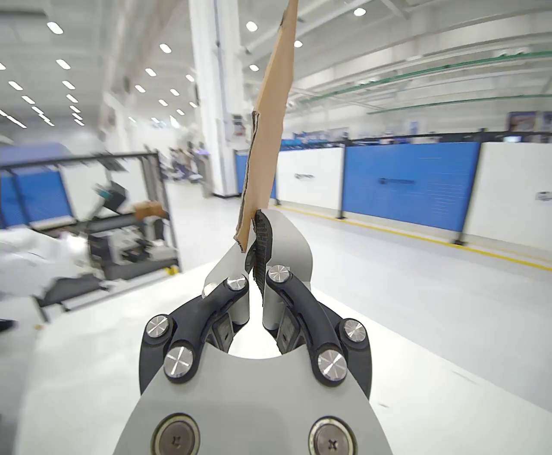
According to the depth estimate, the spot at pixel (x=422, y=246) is 2.16m from the camera.
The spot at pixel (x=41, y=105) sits 4.03m from the camera.
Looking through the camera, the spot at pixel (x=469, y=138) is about 2.01m away.
